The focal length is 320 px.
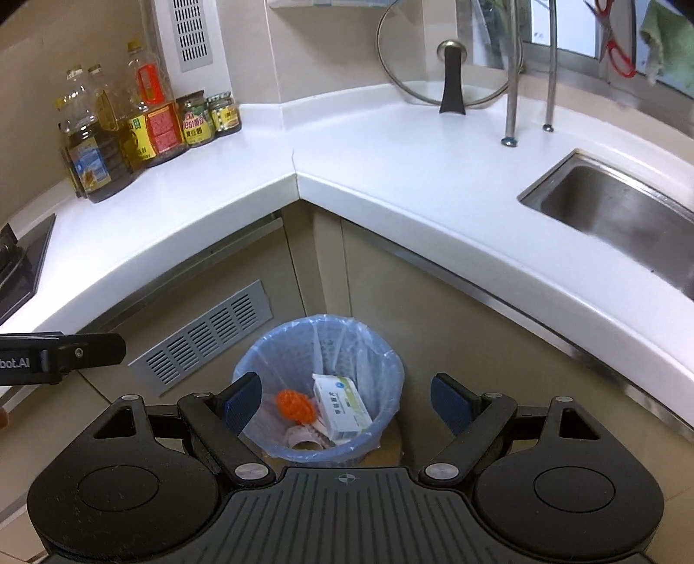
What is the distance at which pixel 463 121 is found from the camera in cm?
55.1

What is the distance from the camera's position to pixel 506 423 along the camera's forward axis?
0.246 feet

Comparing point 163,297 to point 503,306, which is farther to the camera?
point 163,297

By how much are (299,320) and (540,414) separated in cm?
47.1

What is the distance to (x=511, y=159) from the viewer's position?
0.391 m

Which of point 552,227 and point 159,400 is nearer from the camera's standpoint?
point 552,227

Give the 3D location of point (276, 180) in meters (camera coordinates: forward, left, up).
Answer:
(0.376, 0.080, 0.149)

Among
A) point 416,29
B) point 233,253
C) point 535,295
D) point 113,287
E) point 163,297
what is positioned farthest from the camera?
point 416,29

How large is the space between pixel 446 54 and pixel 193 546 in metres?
0.766

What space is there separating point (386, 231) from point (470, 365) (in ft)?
0.594

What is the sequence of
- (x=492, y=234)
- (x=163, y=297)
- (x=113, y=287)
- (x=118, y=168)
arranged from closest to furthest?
(x=492, y=234), (x=113, y=287), (x=163, y=297), (x=118, y=168)

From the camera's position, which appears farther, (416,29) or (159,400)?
(416,29)

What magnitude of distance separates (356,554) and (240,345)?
48.4 cm

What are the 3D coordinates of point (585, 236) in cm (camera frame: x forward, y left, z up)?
(24.6, -23.6, 6.3)

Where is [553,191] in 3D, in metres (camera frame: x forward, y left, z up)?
(0.363, -0.293, 0.153)

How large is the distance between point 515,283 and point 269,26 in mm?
581

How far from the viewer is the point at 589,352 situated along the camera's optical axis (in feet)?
0.657

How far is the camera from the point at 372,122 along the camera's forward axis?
22.15 inches

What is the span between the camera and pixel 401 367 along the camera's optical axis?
1.481 ft

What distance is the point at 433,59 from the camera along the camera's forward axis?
67.0cm

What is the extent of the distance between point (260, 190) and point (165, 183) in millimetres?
225

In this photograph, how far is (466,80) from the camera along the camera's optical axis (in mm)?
644

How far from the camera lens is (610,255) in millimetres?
224
